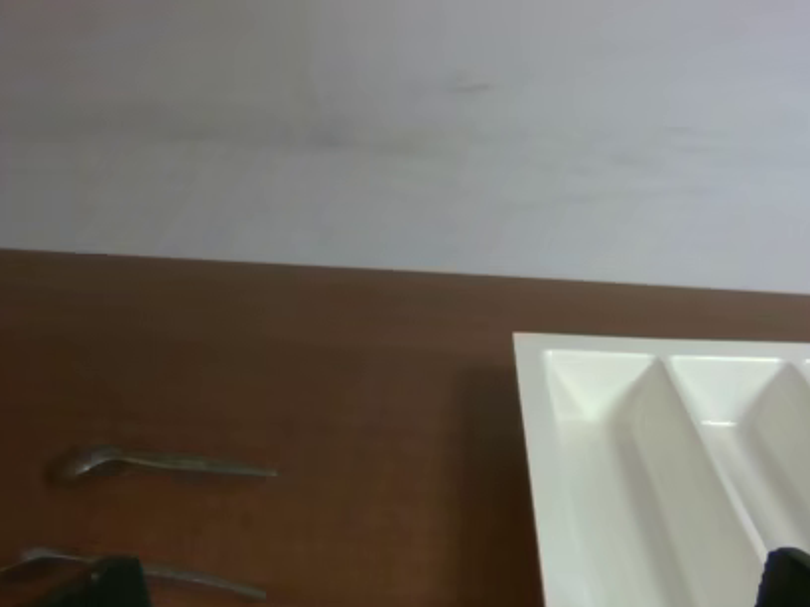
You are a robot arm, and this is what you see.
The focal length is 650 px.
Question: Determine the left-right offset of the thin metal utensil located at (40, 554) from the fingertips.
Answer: Left 203 mm.

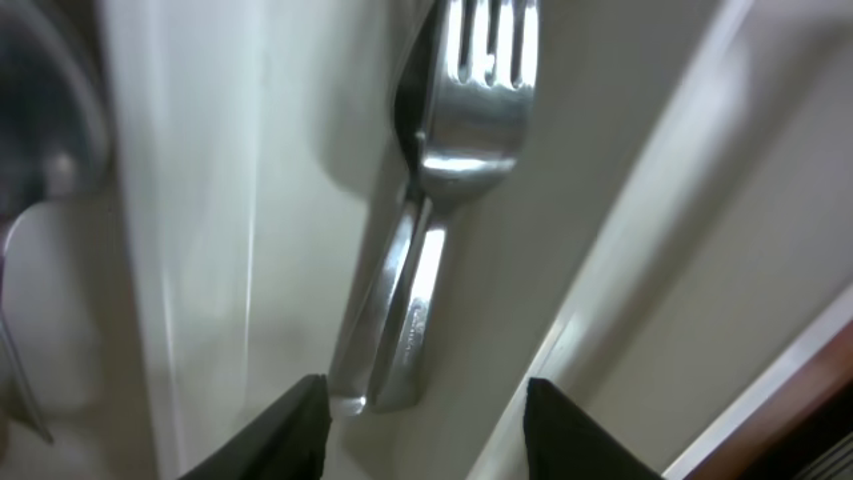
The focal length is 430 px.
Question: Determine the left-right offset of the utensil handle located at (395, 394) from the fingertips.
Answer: Left 13 mm.

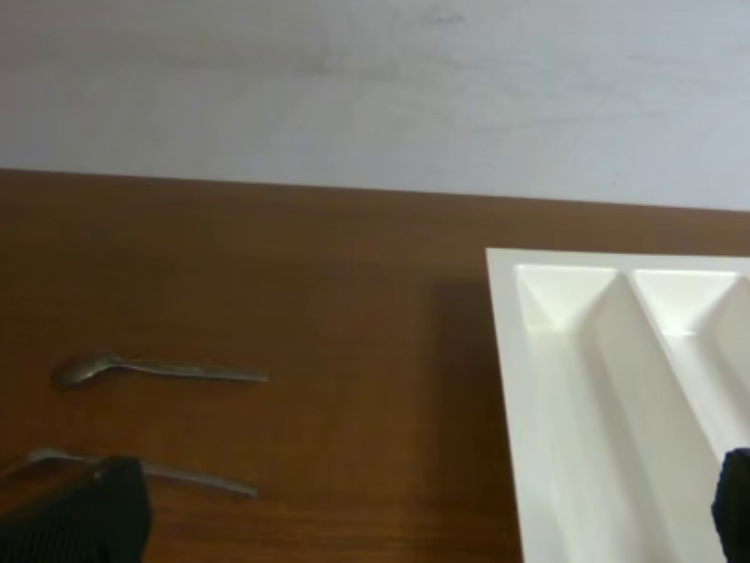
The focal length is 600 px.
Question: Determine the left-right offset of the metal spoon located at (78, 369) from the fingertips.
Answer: Left 222 mm.

